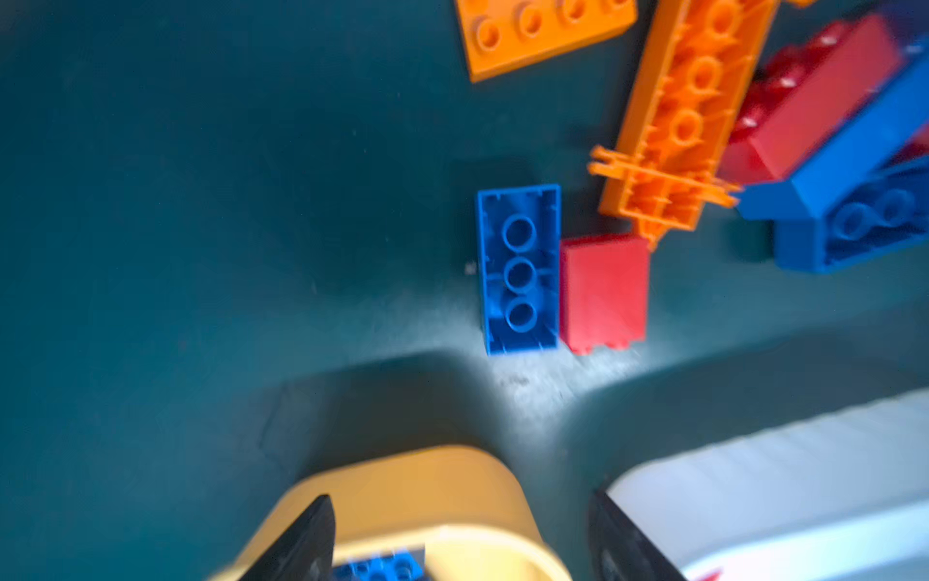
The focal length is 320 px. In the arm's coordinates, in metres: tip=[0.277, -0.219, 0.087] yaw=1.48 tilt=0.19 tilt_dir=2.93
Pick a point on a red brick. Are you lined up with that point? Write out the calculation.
Red brick: at (603, 292)
Spot straight below the gripper: (451, 376)
Gap right in the picture ≈ 0.060 m
Gap up in the picture ≈ 0.048 m
Picture right, in the arm's axes = (cos(yaw), sin(yaw)) = (cos(1.48), sin(1.48)) = (0.091, 0.996)
Picture up, in the arm's axes = (-sin(yaw), cos(yaw)) = (-0.996, 0.091)
Move = gap right · picture right + gap up · picture up = 0.060 · (0.091, 0.996) + 0.048 · (-0.996, 0.091) = (-0.042, 0.064) m
New position = tip + move = (0.277, -0.219) + (-0.042, 0.064) = (0.235, -0.155) m
Length of the move = √((-0.042)² + 0.064²) = 0.077 m
Lined up (within 0.02 m)? 0.077 ≥ 0.02, so no
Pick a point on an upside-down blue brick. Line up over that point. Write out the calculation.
Upside-down blue brick: at (520, 269)
Spot straight below the gripper: (451, 376)
Gap right in the picture ≈ 0.029 m
Gap up in the picture ≈ 0.054 m
Picture right, in the arm's axes = (cos(yaw), sin(yaw)) = (cos(1.48), sin(1.48)) = (0.091, 0.996)
Picture up, in the arm's axes = (-sin(yaw), cos(yaw)) = (-0.996, 0.091)
Move = gap right · picture right + gap up · picture up = 0.029 · (0.091, 0.996) + 0.054 · (-0.996, 0.091) = (-0.051, 0.034) m
New position = tip + move = (0.277, -0.219) + (-0.051, 0.034) = (0.226, -0.185) m
Length of the move = √((-0.051)² + 0.034²) = 0.061 m
Lined up to begin with (within 0.02 m)? 0.061 ≥ 0.02, so no
